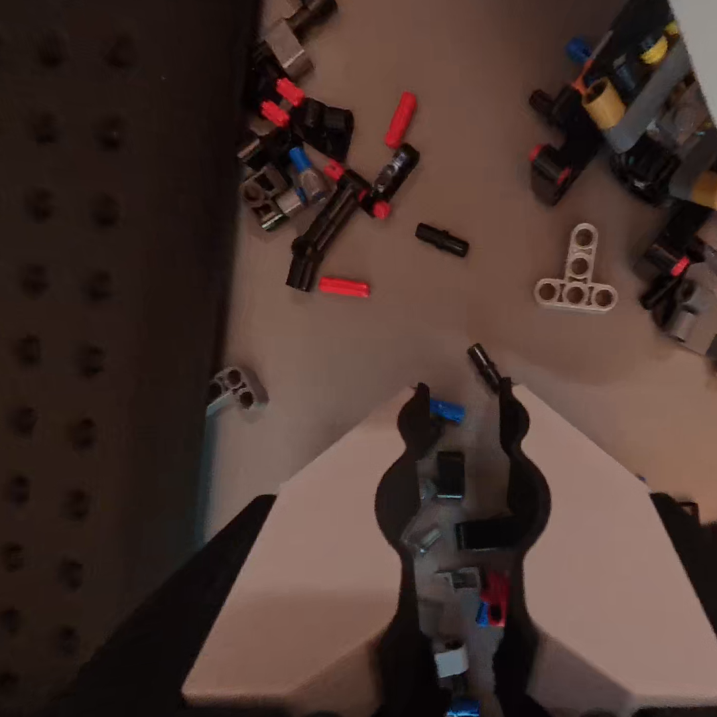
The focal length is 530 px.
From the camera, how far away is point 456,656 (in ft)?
0.486

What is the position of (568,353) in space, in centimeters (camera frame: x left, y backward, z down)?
(-6.4, -15.3, -0.1)

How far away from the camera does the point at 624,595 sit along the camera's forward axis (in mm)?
65

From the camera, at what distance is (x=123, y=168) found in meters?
0.180

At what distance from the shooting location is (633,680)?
54 mm

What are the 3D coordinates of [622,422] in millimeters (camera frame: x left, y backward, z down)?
(-79, -145, 19)

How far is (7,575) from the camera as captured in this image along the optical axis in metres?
0.187

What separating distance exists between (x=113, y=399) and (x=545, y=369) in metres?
0.128

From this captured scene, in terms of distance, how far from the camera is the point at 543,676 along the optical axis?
0.062 m

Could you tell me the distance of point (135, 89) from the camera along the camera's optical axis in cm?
18.0

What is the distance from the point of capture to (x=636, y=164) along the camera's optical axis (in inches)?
5.19

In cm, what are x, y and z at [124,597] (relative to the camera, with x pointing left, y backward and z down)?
(6.9, -17.3, 7.5)

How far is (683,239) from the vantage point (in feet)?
0.447
